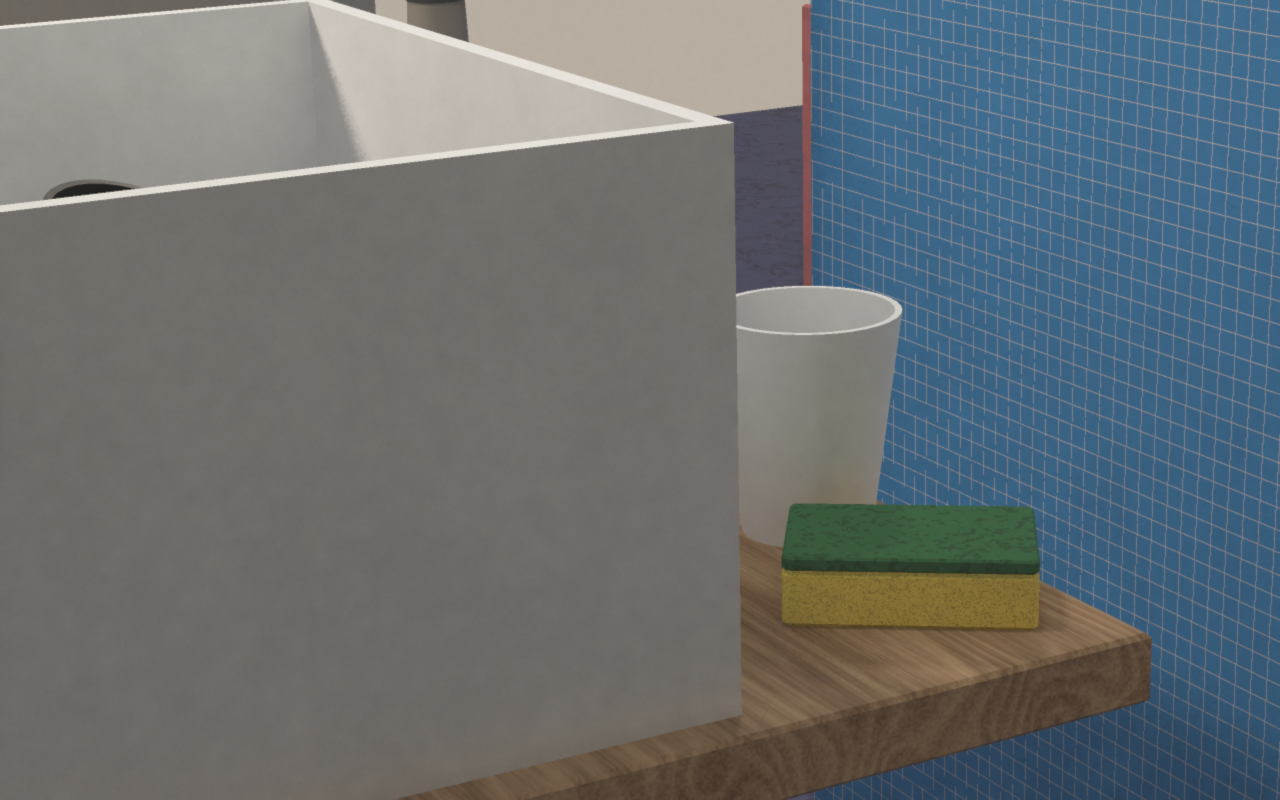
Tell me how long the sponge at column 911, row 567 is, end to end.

Around 4.0 inches.

